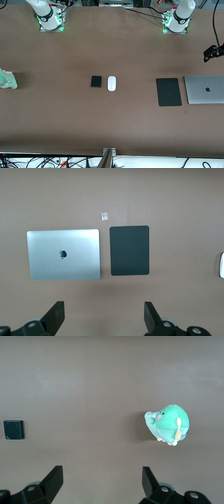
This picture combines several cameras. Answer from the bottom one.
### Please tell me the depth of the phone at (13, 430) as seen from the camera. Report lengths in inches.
Approximately 23.0 inches.

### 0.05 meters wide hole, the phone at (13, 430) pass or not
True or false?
False.

